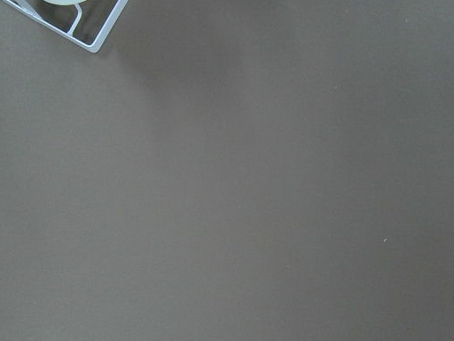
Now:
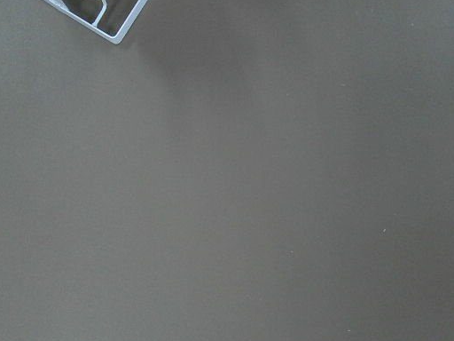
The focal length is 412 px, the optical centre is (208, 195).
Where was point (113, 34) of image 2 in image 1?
[90, 42]
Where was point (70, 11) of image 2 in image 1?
[44, 19]
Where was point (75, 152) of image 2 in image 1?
[55, 168]
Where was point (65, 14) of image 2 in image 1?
[38, 23]
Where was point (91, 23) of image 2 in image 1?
[66, 32]
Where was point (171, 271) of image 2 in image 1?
[161, 291]
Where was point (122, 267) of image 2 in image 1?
[109, 289]
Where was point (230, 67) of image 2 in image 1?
[216, 72]
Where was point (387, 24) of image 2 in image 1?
[380, 21]
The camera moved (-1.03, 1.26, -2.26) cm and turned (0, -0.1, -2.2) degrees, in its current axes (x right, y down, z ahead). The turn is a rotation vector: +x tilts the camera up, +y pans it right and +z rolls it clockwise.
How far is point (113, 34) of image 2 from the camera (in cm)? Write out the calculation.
Match in image 1: (90, 42)
Lens distortion: small
Corrected for the turn = (90, 42) rotated by (0, 0.1, 2.2) degrees = (97, 38)
Shift in x = 97 - 113 = -16 px
Pixels from centre = 97 - 208 = -111 px
Depth = (focal length * move right - pixels from centre * move ahead) / shift = (412 * (-1.03) - (-111) * (-2.26)) / (-16) = (-424.36 - 250.86) / (-16) = -675.22 / (-16) = 42.2 cm
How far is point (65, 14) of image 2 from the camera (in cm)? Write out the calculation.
Match in image 1: (38, 23)
Lens distortion: small
Corrected for the turn = (38, 23) rotated by (0, 0.1, 2.2) degrees = (46, 17)
Shift in x = 46 - 65 = -19 px
Pixels from centre = 46 - 208 = -162 px
Depth = (focal length * move right - pixels from centre * move ahead) / shift = (412 * (-1.03) - (-162) * (-2.26)) / (-19) = (-424.36 - 366.12) / (-19) = -790.48 / (-19) = 41.6 cm
